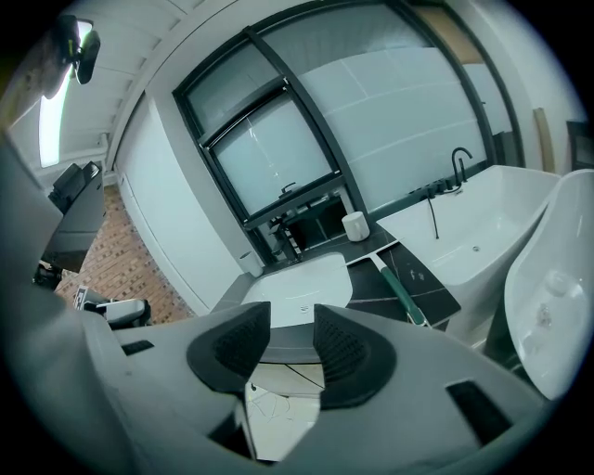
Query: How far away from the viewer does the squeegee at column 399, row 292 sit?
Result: Looks like 21.6 centimetres.
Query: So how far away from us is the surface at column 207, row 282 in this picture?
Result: 115.4 centimetres, roughly.
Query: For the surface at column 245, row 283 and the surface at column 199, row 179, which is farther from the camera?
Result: Farther: the surface at column 199, row 179
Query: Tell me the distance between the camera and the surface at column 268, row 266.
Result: The camera is 68.6 centimetres from the surface at column 268, row 266.
